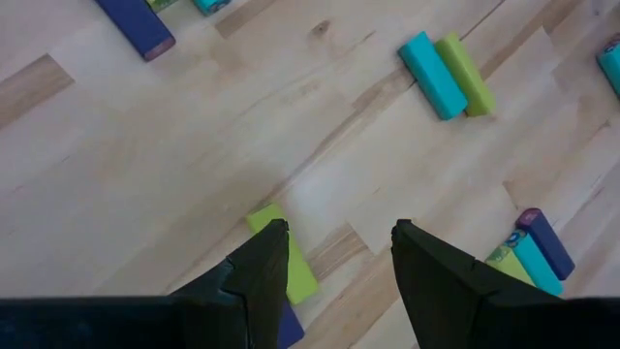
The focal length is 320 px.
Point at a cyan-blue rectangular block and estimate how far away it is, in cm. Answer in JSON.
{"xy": [427, 67], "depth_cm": 26.0}
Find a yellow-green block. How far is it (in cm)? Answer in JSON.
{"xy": [449, 47], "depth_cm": 25.9}
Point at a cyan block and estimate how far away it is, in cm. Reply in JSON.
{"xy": [519, 241], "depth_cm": 29.4}
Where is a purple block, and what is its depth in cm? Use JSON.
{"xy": [292, 333], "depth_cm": 23.4}
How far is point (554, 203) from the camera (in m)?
0.323
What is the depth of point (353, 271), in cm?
26.1
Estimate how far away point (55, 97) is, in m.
0.201
